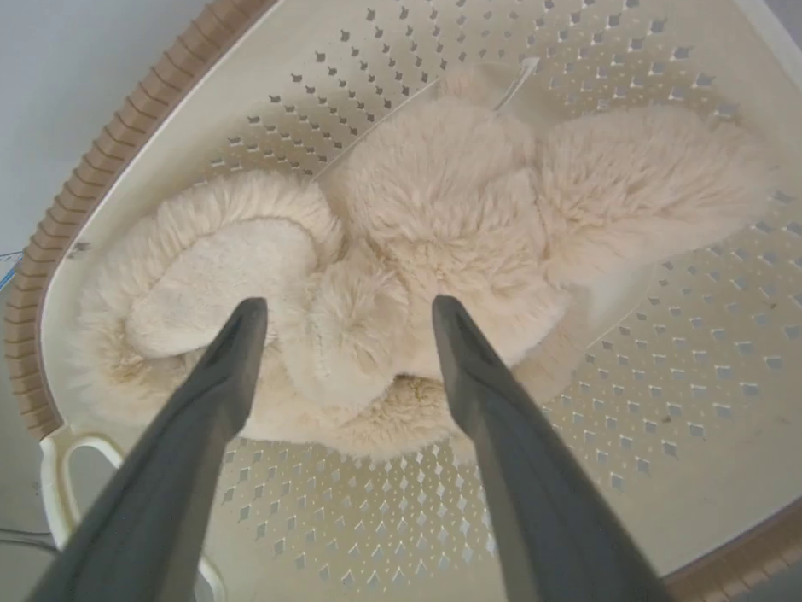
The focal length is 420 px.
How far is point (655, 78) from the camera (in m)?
0.154
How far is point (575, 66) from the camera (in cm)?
18.2
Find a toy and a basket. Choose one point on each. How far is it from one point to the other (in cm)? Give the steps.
Toy: pixel (450, 209), depth: about 15.1 cm
Basket: pixel (671, 346), depth: about 19.9 cm
Difference in the image plane: about 13.4 cm
Depth difference = 19.9 - 15.1 = 4.8 cm
Straight-line distance = sqrt(difference in the image plane^2 + depth difference^2) = sqrt(13.4^2 + 4.8^2) = 14.2 cm
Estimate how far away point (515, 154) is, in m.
0.151
